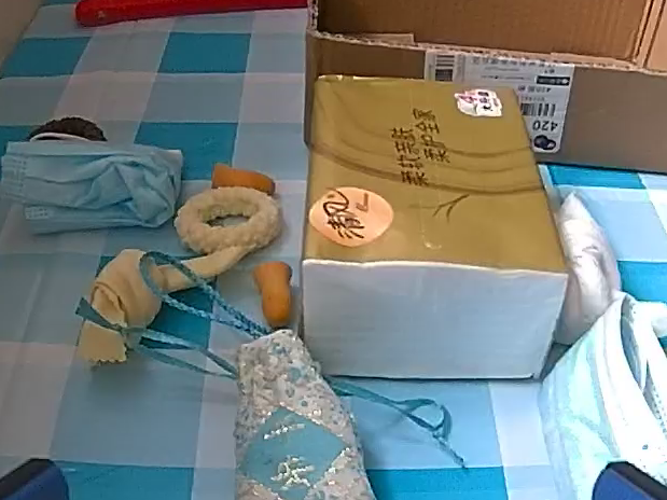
With respect to the image's vertical axis, is the blue mask @ column 68, row 183 displaced down or up from the white-blue face mask @ column 612, row 402?
=> Up
Quick one: is the cream scrunchie farther from the lens than the white-blue face mask @ column 612, row 402, or closer?
=> Farther
Toward the white-blue face mask @ column 612, row 402, does the cream scrunchie need to move up or down in the image?
=> Down
To reach the white-blue face mask @ column 612, row 402, does the cream scrunchie need to go left or right, judging by the image?
=> Right
Given that the cardboard box @ column 612, row 71 won't move, must the cream scrunchie go left or right to reach it?
=> Right
Give the horizontal direction the blue mask @ column 68, row 183 has to move in to be centred in the image.
=> Right
